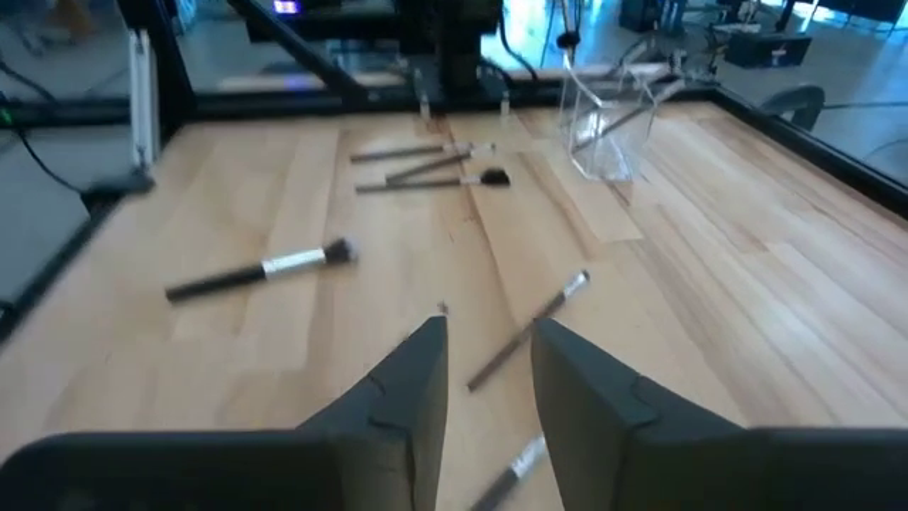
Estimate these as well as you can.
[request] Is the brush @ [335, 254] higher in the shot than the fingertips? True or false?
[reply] true
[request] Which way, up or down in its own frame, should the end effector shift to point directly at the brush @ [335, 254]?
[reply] down
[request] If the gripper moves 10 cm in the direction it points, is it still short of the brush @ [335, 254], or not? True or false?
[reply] true
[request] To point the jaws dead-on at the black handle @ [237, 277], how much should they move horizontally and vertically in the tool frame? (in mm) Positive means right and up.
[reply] [-167, -76]
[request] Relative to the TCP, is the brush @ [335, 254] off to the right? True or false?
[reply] false
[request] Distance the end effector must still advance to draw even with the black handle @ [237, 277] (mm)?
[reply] 216
